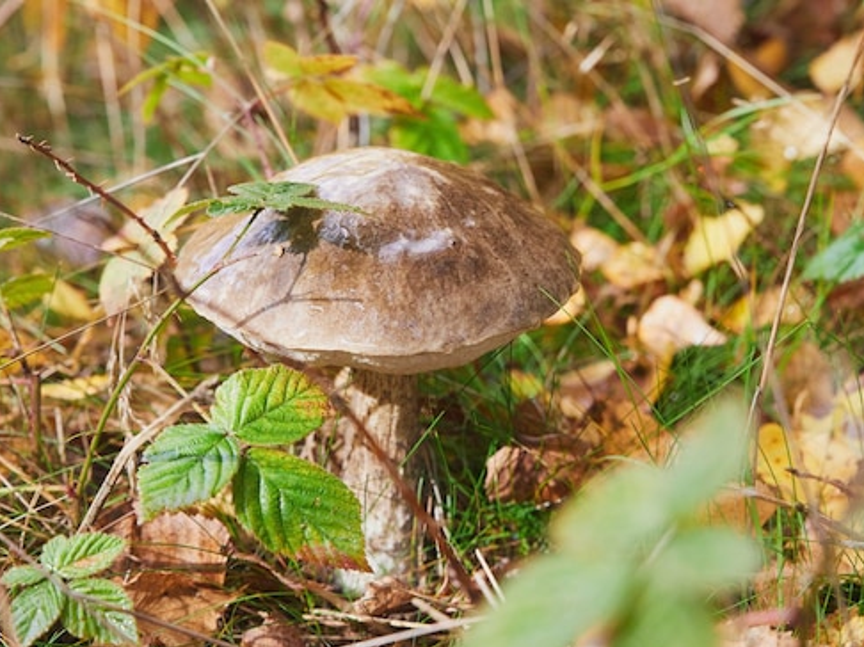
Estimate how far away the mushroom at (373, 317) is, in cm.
47.3
